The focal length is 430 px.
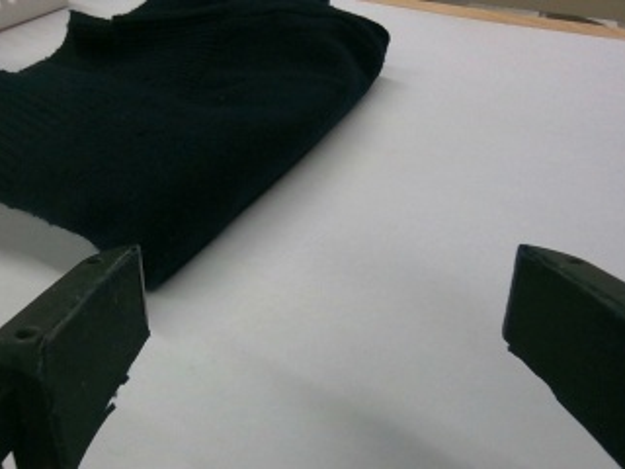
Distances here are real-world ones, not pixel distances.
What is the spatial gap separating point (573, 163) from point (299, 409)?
192mm

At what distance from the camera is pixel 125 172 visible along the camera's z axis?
165mm

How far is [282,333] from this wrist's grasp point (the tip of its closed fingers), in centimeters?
5.4

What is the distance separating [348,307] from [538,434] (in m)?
0.07

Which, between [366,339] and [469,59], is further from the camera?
[469,59]

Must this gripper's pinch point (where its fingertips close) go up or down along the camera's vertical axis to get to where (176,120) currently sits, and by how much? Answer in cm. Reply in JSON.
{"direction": "up", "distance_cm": 5.7}

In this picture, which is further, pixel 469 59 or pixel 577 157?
pixel 469 59

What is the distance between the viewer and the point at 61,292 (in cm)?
6.9

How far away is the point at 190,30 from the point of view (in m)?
0.25

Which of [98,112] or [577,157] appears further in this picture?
[577,157]

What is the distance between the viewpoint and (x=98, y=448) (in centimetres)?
12.6

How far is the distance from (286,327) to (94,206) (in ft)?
0.28

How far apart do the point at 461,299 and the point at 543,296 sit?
0.273 feet

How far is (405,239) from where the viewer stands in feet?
0.62

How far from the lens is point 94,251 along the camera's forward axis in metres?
0.18

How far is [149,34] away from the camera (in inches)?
10.10

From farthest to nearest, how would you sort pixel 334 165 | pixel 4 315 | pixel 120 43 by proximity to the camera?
pixel 120 43
pixel 334 165
pixel 4 315

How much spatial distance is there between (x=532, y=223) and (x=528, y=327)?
0.398 feet

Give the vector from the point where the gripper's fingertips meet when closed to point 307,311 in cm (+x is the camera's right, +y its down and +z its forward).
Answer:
(-0.4, 2.3, 5.0)

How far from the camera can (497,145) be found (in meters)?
0.24

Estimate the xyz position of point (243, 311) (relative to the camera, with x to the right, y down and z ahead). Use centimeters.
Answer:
(-2.7, 3.0, 16.2)

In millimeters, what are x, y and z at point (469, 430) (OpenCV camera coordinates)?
(48, 60, 132)

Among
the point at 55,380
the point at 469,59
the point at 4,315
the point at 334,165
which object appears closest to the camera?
the point at 55,380

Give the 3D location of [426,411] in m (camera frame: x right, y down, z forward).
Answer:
(0.036, 0.056, 0.136)

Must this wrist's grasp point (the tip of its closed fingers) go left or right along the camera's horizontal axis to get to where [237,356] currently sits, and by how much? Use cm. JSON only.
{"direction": "left", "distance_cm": 2.8}

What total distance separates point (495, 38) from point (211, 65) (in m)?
0.24

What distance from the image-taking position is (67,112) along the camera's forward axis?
174 mm
